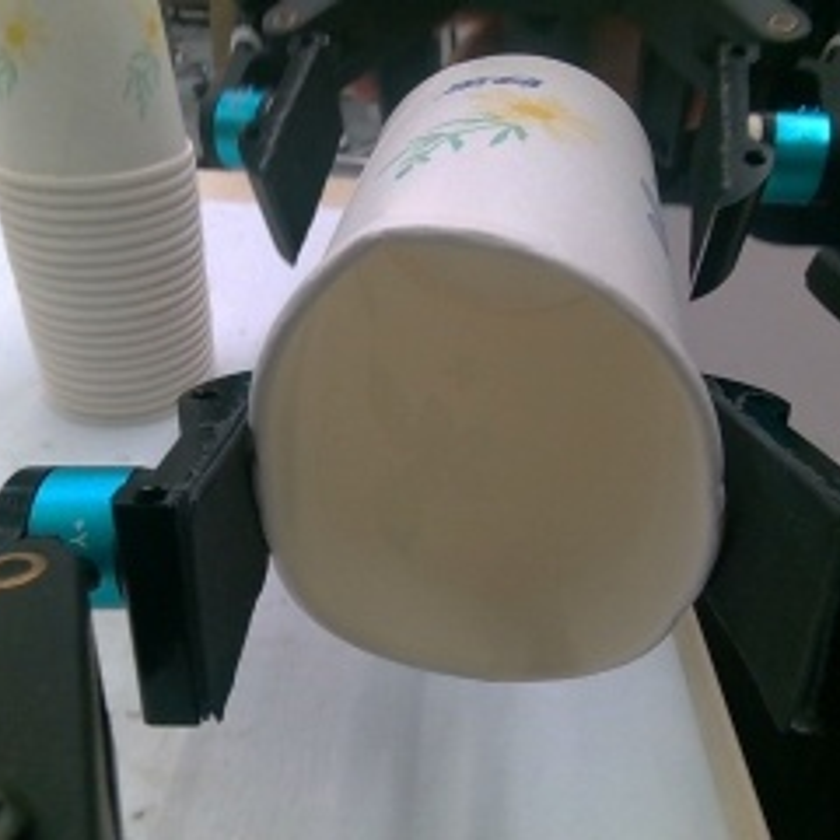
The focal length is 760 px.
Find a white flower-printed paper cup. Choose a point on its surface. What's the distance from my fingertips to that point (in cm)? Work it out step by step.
Where the fingertips would meet: pixel (471, 470), depth: about 11.4 cm
White flower-printed paper cup: pixel (488, 421), depth: about 8.4 cm
Forward = object depth - fingertip depth = 8.4 - 11.4 = -3.0 cm
Right of the fingertips: about -0.1 cm
Down from the fingertips: about -0.7 cm
Straight-line distance = sqrt(forward^2 + right^2 + down^2) = sqrt((-3.0)^2 + (-0.1)^2 + (-0.7)^2) = 3.1 cm
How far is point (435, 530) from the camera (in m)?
0.091
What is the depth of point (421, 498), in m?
0.089
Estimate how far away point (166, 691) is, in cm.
8.1
